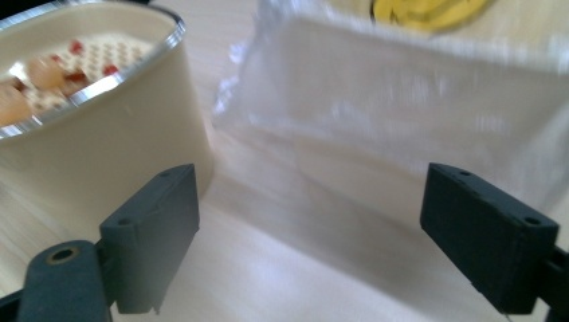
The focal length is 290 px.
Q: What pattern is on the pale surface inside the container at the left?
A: Small dots or holes
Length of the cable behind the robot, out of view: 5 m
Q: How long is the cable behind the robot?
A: The cable behind the robot is 5 m long.
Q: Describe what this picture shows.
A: Two dark gripper fingers are open above a pale surface, with a cream-coloured container on the left and a clear plastic bag holding something yellow at the top right.
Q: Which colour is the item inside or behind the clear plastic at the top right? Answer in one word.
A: Yellow
Q: How far is the point at (497, 234) from where the picture was taken? A rough figure will do.
A: About 0.07 metres
